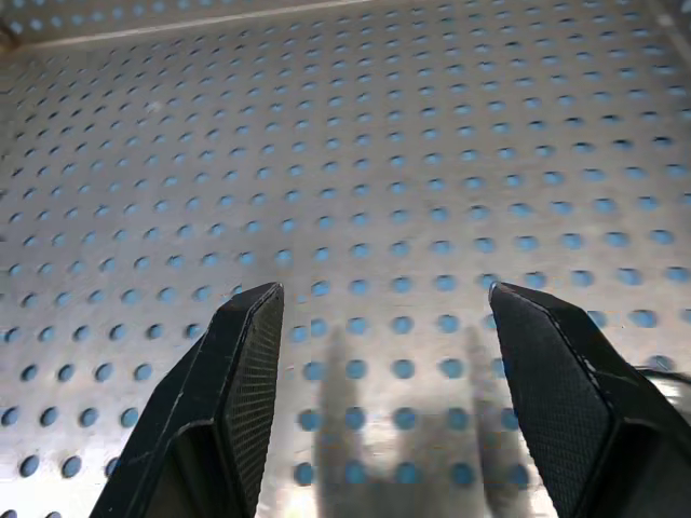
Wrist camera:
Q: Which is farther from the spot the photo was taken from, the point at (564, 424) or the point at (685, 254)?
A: point at (685, 254)
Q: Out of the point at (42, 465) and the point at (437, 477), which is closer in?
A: point at (437, 477)
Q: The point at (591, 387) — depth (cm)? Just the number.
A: 6.3
